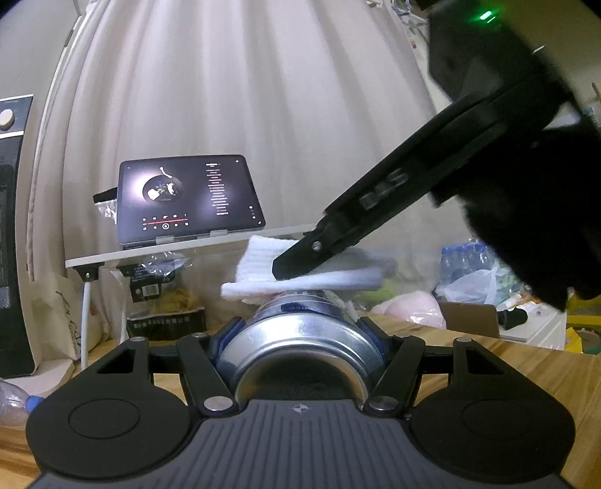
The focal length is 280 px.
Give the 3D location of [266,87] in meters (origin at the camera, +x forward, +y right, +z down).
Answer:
(0.783, -0.106, -0.536)

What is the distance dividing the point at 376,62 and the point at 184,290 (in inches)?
43.49

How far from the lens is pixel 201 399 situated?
0.061 m

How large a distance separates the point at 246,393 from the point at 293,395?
0.053 ft

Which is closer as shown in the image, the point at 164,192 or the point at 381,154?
the point at 164,192

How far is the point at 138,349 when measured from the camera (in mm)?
80

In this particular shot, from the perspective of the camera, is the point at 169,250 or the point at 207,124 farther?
the point at 207,124

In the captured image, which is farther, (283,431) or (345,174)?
(345,174)

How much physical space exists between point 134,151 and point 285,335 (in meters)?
0.808

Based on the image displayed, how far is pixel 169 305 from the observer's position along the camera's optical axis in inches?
25.55

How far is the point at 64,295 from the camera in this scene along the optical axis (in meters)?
0.466

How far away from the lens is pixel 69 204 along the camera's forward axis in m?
0.592

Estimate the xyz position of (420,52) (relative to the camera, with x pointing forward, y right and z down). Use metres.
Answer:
(1.060, 0.615, -1.034)

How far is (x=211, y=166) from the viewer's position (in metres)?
0.481

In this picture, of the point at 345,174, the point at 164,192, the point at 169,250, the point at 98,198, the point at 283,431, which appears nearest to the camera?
the point at 283,431

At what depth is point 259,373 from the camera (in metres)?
0.088

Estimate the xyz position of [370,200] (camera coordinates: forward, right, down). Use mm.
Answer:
(107, 28, -22)

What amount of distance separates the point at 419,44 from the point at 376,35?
32.1 centimetres

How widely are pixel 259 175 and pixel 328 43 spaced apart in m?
0.653

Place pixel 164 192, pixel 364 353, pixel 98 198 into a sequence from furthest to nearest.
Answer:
pixel 98 198
pixel 164 192
pixel 364 353

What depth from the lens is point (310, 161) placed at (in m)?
0.813

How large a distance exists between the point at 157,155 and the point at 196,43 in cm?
45.1

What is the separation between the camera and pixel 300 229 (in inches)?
17.05
